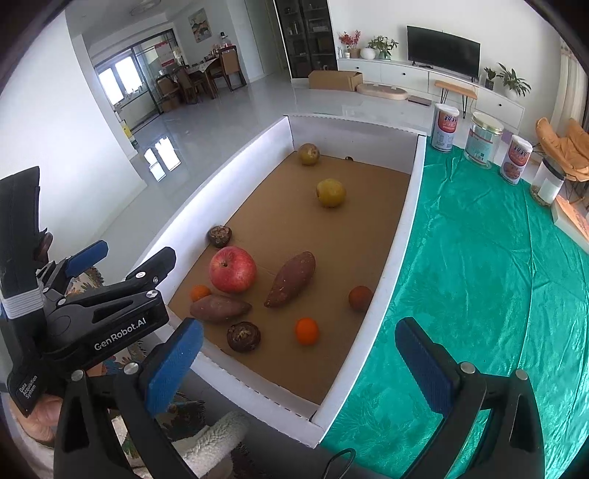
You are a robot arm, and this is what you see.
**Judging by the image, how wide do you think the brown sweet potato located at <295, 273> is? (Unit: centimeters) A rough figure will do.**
4 centimeters

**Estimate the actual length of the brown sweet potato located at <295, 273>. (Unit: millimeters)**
92 millimeters

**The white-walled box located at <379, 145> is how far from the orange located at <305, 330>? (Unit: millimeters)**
378 millimeters

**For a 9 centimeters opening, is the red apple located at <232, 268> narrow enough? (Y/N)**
Y

